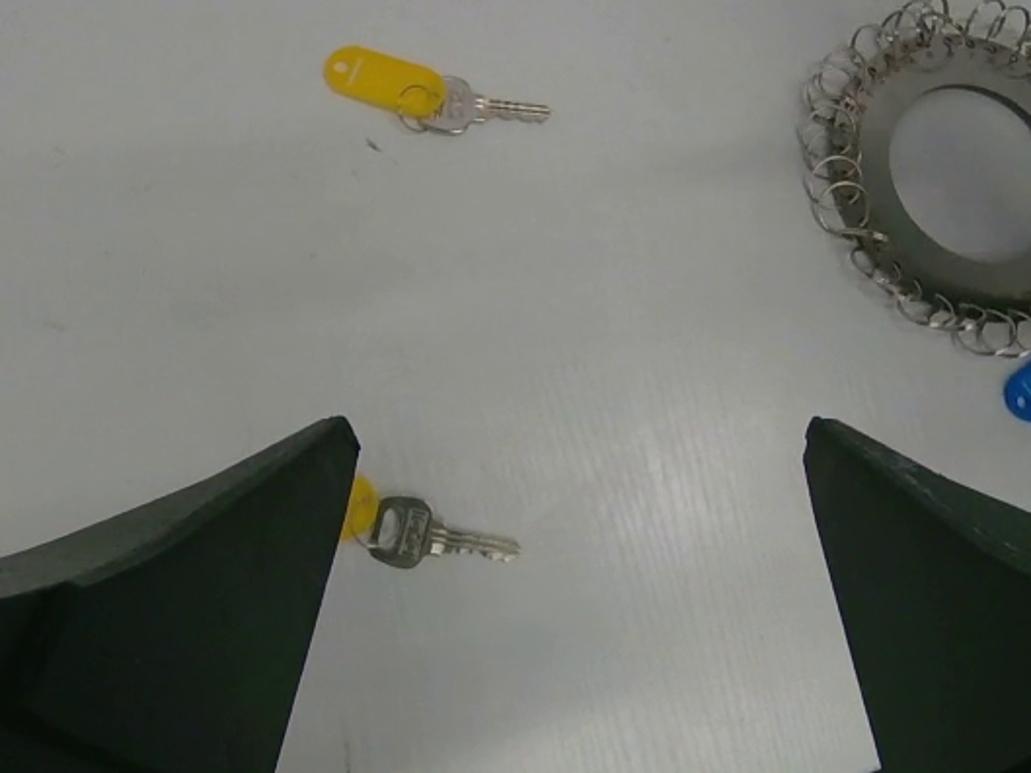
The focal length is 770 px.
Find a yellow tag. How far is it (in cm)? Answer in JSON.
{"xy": [382, 80], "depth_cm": 30.3}
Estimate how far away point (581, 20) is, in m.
0.33
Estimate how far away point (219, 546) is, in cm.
9.5
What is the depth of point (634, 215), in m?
0.31
